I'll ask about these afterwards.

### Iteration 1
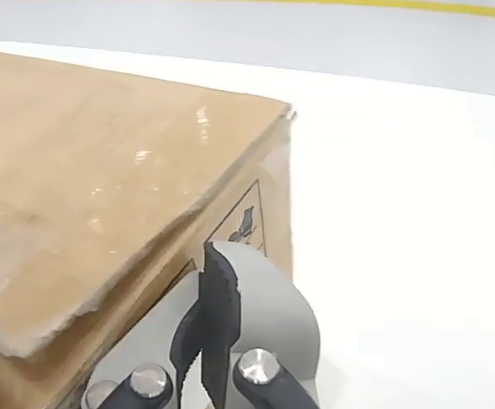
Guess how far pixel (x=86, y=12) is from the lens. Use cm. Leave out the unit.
251.5

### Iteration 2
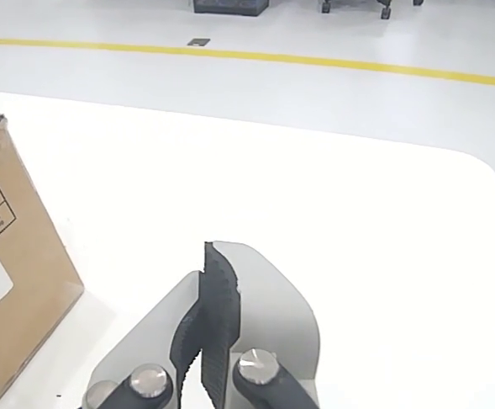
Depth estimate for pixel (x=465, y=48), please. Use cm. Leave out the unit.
231.3
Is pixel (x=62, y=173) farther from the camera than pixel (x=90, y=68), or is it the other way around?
pixel (x=90, y=68)

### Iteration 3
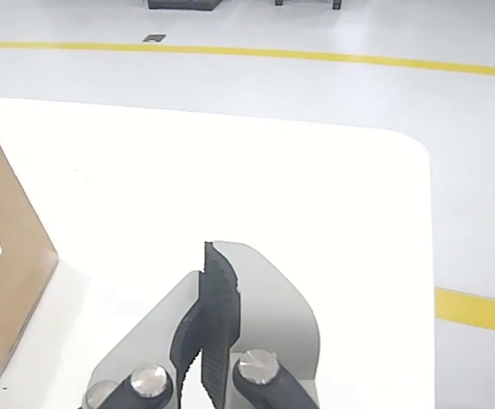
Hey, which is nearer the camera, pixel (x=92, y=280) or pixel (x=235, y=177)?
pixel (x=92, y=280)

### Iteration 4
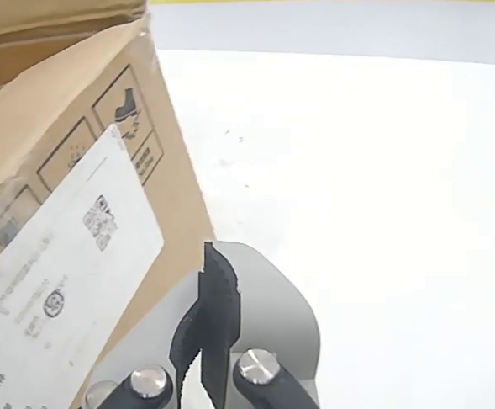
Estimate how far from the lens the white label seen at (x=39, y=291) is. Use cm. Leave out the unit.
13.9
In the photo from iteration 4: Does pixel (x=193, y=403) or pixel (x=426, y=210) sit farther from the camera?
pixel (x=426, y=210)
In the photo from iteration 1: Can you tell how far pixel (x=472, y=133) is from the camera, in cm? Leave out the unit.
37.9
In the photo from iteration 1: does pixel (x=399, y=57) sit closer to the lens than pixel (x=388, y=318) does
No
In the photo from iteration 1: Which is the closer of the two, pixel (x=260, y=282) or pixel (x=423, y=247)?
pixel (x=260, y=282)
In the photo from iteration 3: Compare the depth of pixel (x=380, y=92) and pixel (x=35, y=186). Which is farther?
pixel (x=380, y=92)
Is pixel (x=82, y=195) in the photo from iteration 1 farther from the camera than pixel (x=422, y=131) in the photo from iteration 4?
No
